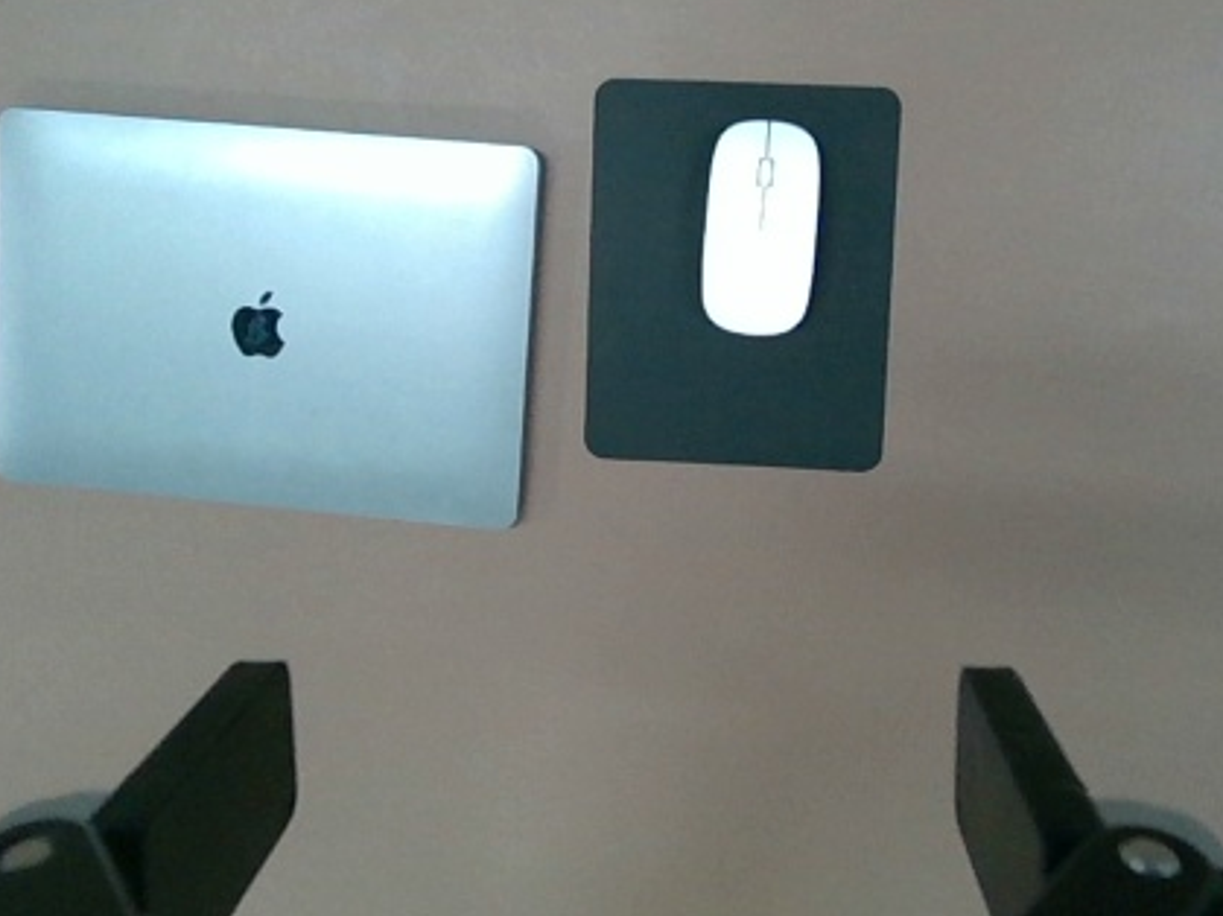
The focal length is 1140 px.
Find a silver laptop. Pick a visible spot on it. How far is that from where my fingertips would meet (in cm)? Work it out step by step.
Where the fingertips would meet: pixel (624, 725), depth ≈ 16.4 cm
Silver laptop: pixel (255, 313), depth ≈ 62.9 cm
Forward = object depth − fingertip depth = 62.9 − 16.4 = 46.5 cm
Right of the fingertips ≈ -23.5 cm
Down from the fingertips ≈ -5.4 cm
Distance = √(forward² + right² + down²) = √(46.5² + (-23.5)² + (-5.4)²) = 52.4 cm
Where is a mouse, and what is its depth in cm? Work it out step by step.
Pixel: (766, 161)
Edge pixels: (753, 333), (769, 121)
Size in pixels = √((769 − 753)² + (333 − 121)²) = 213 px
Physical size ≈ 11.4 cm
Depth = focal length × physical size / size in pixels = 1140 × 11.4 / 213 = 61.0 cm
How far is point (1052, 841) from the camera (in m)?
0.115
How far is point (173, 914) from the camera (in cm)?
12.0
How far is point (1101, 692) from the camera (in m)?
0.632
